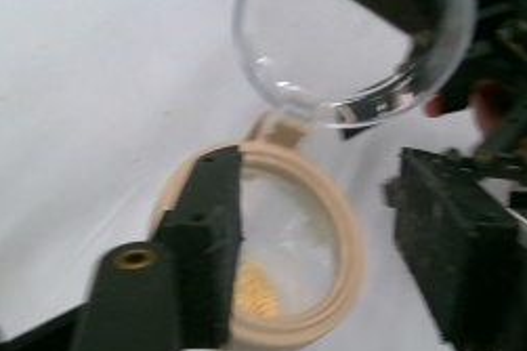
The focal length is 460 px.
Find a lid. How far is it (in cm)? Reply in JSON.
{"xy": [353, 19], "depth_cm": 16.3}
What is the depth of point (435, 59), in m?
0.162
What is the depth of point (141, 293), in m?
0.066
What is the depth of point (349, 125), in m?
0.178
